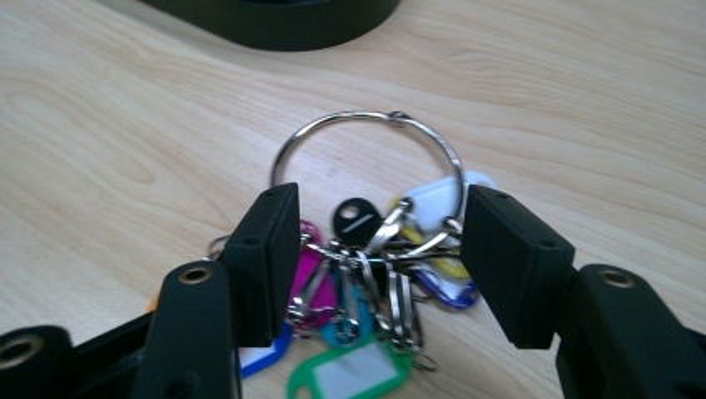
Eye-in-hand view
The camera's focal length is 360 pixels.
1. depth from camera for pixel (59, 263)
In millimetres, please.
153 millimetres
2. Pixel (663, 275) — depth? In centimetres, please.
15.6 centimetres
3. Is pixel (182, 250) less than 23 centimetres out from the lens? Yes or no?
yes
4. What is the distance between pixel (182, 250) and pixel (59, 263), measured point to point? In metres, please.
0.052 metres
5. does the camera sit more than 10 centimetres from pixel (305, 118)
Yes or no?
yes
